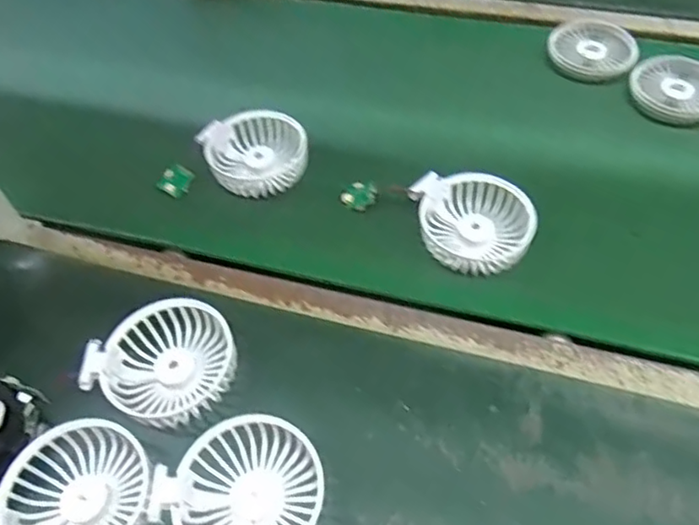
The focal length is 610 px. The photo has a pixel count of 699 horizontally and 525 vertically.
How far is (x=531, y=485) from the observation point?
0.39 m

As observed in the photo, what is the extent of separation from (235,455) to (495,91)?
445 millimetres

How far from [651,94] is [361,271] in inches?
13.26

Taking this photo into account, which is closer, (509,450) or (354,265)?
(509,450)

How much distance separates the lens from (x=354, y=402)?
1.390 feet

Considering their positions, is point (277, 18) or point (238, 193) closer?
point (238, 193)

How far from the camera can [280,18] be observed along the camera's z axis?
761mm

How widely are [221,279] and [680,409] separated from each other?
348mm

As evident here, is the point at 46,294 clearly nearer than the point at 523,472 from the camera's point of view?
No

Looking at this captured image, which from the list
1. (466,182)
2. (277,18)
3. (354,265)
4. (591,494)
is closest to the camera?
(591,494)

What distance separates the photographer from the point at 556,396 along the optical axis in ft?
1.36

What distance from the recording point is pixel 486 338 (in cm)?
45.2

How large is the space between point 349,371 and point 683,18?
55.5 centimetres

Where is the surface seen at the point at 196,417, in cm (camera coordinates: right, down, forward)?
(-10.5, 10.7, 42.3)

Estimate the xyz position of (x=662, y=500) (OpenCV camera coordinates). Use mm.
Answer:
(193, 146, 373)

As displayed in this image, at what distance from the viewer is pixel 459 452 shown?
0.40 metres

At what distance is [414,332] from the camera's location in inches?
17.85

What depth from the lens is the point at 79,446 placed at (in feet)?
1.32

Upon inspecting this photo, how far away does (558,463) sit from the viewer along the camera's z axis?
15.44 inches

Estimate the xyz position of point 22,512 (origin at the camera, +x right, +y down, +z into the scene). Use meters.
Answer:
(-0.203, 0.156, 0.384)

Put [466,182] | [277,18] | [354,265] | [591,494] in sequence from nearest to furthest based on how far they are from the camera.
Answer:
[591,494]
[466,182]
[354,265]
[277,18]

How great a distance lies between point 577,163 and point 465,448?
12.38 inches

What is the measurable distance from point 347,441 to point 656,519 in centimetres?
19.5
